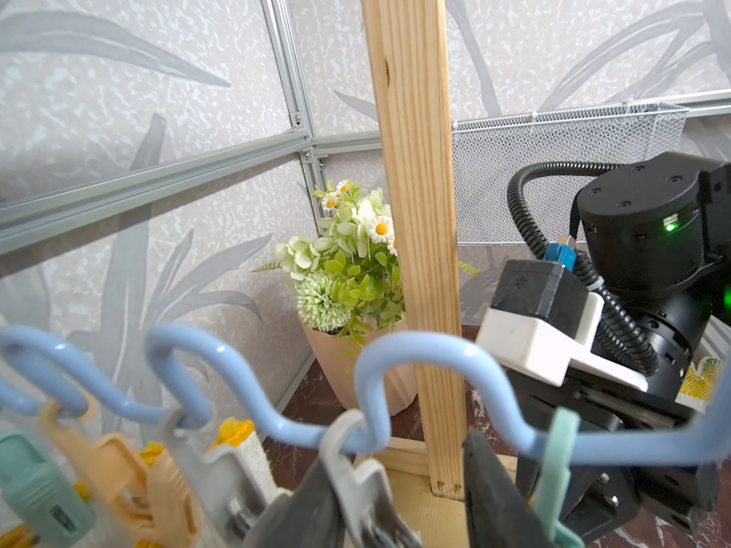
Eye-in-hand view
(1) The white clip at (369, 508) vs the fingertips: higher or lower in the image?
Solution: The white clip at (369, 508) is lower in the image.
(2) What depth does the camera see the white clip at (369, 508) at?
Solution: In this image, the depth of the white clip at (369, 508) is roughly 7.9cm.
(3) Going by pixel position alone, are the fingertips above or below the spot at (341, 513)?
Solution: The fingertips appear above the spot at (341, 513) in the image.
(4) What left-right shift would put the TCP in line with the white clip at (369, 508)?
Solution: The lateral move that lines the hand up with the white clip at (369, 508) is 1.0cm to the left.
